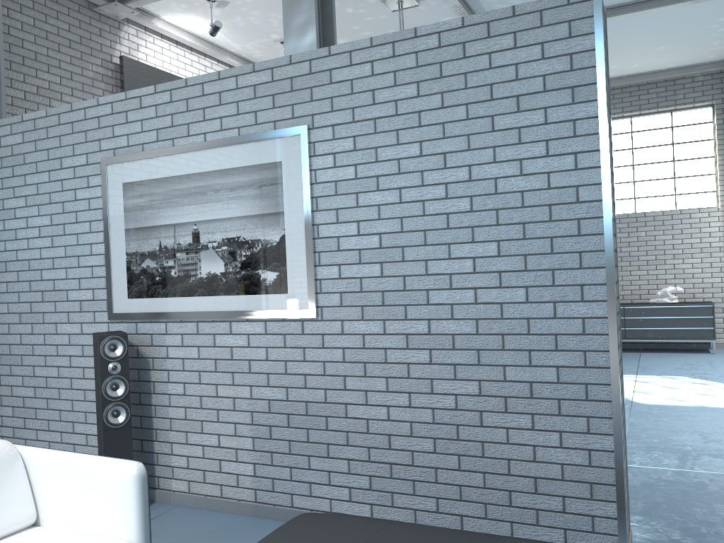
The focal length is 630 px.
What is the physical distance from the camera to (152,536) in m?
3.27

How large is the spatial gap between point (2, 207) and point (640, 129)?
338 inches

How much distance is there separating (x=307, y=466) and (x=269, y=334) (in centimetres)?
73

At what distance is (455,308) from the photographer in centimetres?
297

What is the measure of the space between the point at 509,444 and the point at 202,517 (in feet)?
5.85

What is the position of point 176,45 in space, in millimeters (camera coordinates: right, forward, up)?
(-2037, 6883, 2480)

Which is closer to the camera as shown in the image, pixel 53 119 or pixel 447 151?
pixel 447 151

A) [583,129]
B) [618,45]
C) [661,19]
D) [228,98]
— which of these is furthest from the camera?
[618,45]

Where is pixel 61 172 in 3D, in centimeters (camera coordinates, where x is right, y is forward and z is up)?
(-196, 409, 65)

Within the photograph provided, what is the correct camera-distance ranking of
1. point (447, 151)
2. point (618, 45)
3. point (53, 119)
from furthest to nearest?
point (618, 45)
point (53, 119)
point (447, 151)

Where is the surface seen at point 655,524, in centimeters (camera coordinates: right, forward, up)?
(147, 314, -127)

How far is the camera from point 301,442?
3.35 m

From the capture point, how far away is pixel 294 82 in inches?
131

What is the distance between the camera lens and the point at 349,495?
3234 mm

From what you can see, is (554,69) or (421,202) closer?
(554,69)

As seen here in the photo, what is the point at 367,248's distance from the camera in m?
3.16

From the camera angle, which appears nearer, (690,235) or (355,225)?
(355,225)

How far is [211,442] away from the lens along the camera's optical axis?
3609mm

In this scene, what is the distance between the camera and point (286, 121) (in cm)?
335

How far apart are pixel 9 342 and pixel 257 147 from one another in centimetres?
239

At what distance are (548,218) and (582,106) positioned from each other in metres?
0.50

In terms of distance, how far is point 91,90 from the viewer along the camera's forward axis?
19.1 ft

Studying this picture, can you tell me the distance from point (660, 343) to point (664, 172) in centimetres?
255
